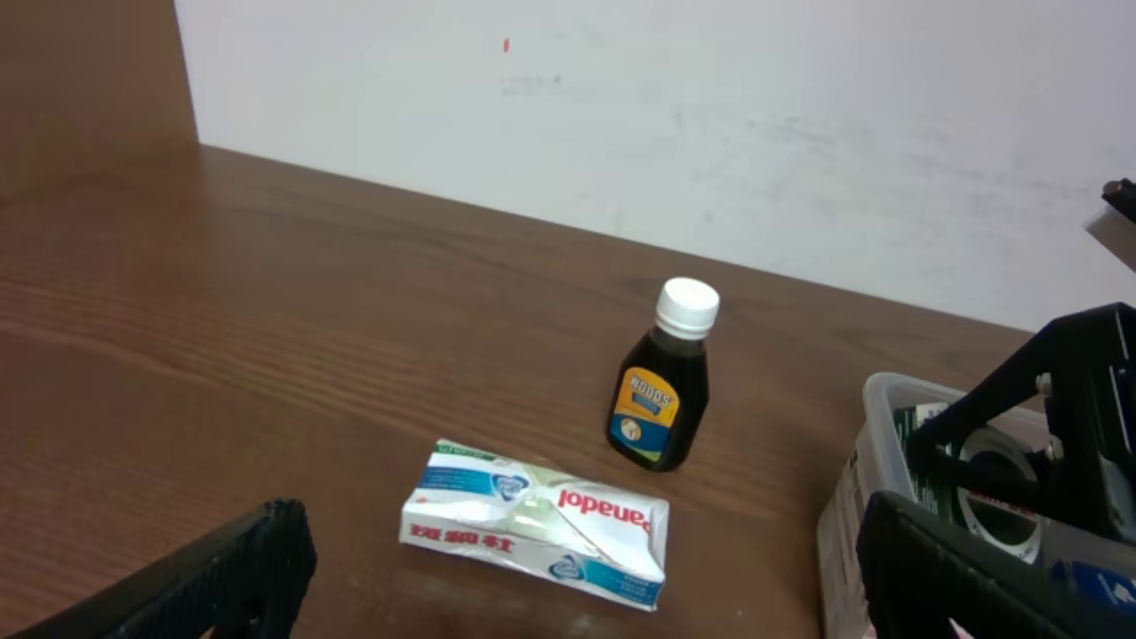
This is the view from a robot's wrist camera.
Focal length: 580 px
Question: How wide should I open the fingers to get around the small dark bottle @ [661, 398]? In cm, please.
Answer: Approximately 4.6 cm.

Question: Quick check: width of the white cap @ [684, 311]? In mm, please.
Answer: About 30 mm, judging by the image.

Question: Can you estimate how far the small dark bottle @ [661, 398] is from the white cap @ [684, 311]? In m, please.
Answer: About 0.053 m, straight-line.

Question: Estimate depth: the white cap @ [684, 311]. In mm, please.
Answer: 290 mm from the camera.

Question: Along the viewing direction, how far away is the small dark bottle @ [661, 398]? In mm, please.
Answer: Its depth is about 314 mm.

